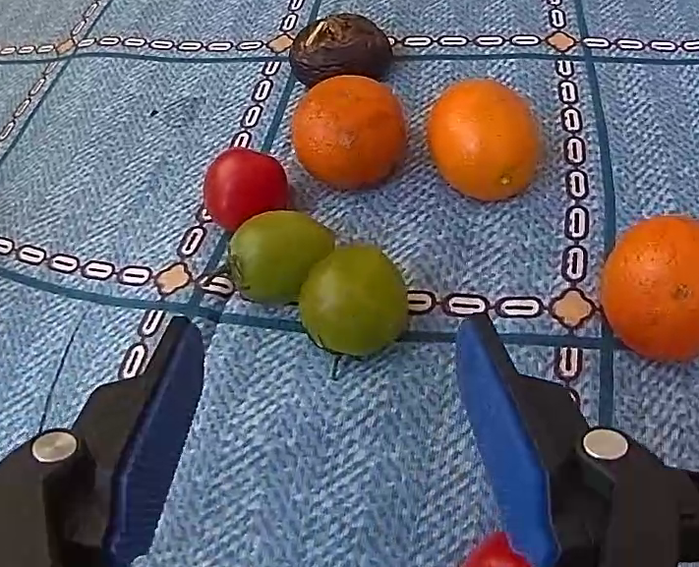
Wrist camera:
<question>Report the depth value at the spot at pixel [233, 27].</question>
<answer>About 27.6 cm.</answer>
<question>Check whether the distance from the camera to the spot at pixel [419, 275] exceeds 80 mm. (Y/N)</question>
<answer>Y</answer>
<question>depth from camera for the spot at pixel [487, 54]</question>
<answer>About 23.7 cm from the camera.</answer>
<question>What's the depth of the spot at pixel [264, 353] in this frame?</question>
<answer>That's 17.9 cm.</answer>
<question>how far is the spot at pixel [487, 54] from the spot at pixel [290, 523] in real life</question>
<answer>roughly 19.5 cm</answer>
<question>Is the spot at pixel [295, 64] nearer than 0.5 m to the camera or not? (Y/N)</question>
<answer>Y</answer>
